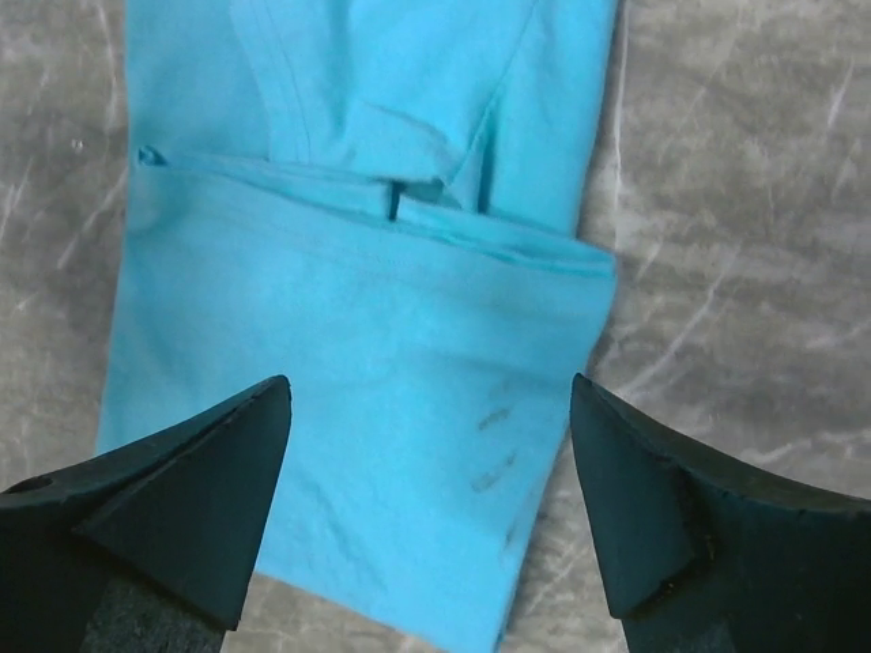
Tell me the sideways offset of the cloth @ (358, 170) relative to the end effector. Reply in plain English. 2.8 centimeters to the left, roughly.
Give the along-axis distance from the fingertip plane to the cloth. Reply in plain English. Approximately 8.8 centimeters.
